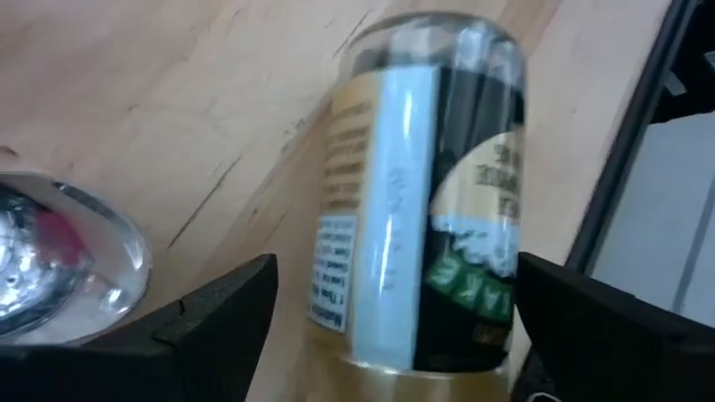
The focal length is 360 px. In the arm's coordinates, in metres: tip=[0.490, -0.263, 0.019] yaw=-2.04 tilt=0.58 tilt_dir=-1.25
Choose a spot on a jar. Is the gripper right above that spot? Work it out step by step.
Jar: at (430, 190)
Spot straight below the gripper: (394, 267)
Offset right in the image: about -0.007 m (measured parallel to the ground, though from here the point appears right of the landing spot)
Offset up in the image: about 0.020 m
Image right, in the arm's axes = (cos(yaw), sin(yaw)) = (cos(-2.04), sin(-2.04)) = (-0.452, -0.892)
Image up, in the arm's axes = (-sin(yaw), cos(yaw)) = (0.892, -0.452)
Move = offset right * image right + offset up * image up = -0.007 * (-0.452, -0.892) + 0.020 * (0.892, -0.452) = (0.021, -0.003) m
Goal = tip + move = (0.490, -0.263) + (0.021, -0.003) = (0.511, -0.266) m
Length of the move = sqrt(0.021^2 + (-0.003)^2) = 0.021 m
Lined up (within 0.02 m)? 0.021 >= 0.02, so no
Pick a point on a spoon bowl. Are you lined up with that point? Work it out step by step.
Spoon bowl: at (56, 262)
Spot straight below the gripper: (394, 267)
Offset right in the image: about -0.082 m
Offset up in the image: about 0.004 m
Image right, in the arm's axes = (cos(yaw), sin(yaw)) = (cos(-2.04), sin(-2.04)) = (-0.452, -0.892)
Image up, in the arm's axes = (-sin(yaw), cos(yaw)) = (0.892, -0.452)
Move = offset right * image right + offset up * image up = -0.082 * (-0.452, -0.892) + 0.004 * (0.892, -0.452) = (0.041, 0.071) m
Goal = tip + move = (0.490, -0.263) + (0.041, 0.071) = (0.531, -0.192) m
Length of the move = sqrt(0.041^2 + 0.071^2) = 0.082 m
Lined up (within 0.02 m)? 0.082 >= 0.02, so no
